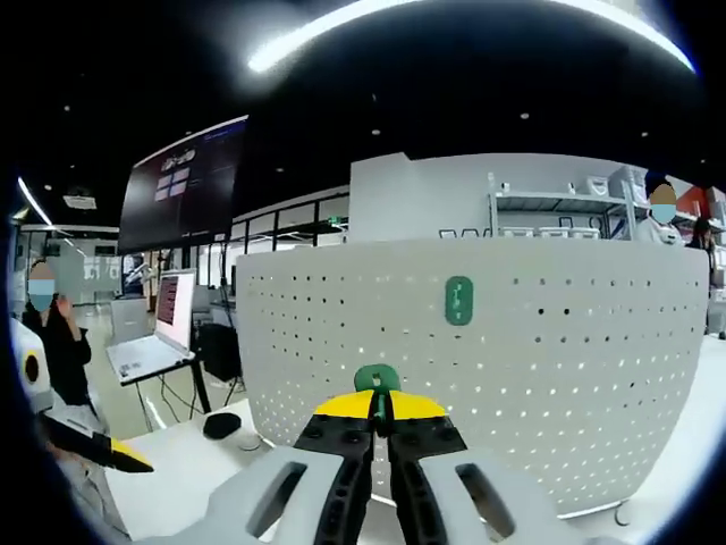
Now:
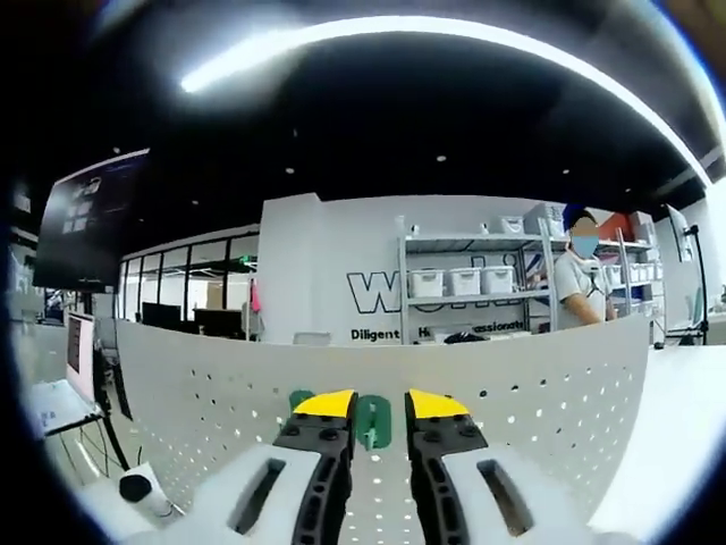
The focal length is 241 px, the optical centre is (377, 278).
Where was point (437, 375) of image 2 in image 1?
[560, 259]
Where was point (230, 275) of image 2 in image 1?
[320, 237]
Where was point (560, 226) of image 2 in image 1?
[643, 192]
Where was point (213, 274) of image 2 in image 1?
[301, 237]
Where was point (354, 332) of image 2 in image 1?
hidden
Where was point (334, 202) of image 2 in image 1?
[423, 161]
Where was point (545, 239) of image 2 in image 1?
[628, 203]
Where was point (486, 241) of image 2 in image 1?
[573, 201]
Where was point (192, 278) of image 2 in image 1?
[279, 243]
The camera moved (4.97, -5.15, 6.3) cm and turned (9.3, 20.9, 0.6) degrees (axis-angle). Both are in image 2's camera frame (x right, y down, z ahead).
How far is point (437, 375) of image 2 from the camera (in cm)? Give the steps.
Match in image 1: (560, 259)
Lens distortion: too large to triangulate
Estimated depth ~ 14.9 cm
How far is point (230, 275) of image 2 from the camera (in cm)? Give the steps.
Match in image 1: (320, 237)
Lens distortion: too large to triangulate
Estimated depth ~ 349.8 cm
